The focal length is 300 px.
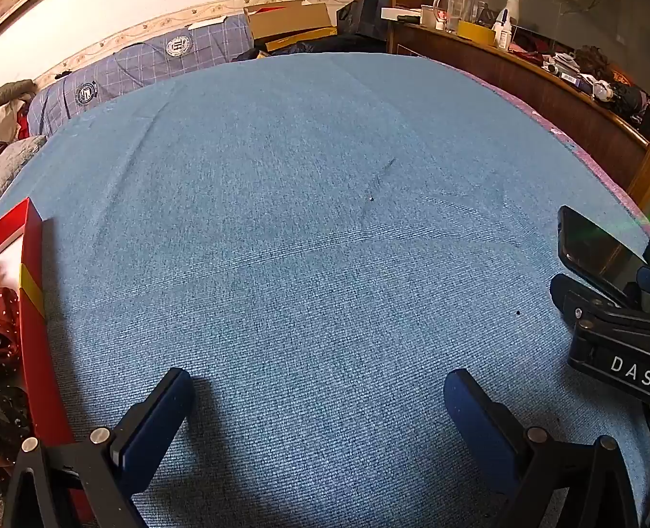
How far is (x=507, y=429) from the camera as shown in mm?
60

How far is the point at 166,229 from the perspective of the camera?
16.4 cm

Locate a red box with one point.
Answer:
[36, 320]

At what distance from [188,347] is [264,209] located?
9.3 centimetres

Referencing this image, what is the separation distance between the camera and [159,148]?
239 millimetres

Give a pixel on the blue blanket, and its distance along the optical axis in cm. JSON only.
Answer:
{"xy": [303, 214], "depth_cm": 17.2}

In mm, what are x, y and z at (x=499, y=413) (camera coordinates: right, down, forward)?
(52, 43, 69)

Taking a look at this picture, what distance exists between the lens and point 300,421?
0.325ft

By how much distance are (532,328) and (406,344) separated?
7.4cm

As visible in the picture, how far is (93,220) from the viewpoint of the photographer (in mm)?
173

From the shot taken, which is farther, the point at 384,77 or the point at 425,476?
the point at 384,77

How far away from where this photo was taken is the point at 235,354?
0.116 metres

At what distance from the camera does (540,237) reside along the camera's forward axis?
6.66 inches

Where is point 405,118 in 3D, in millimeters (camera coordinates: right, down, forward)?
(84, -154, 275)

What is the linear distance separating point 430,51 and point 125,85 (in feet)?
4.610

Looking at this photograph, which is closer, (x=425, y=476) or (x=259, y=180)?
(x=425, y=476)

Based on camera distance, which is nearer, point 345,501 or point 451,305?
point 345,501

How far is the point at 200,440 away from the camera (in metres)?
0.091

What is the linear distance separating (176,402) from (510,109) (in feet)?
1.717
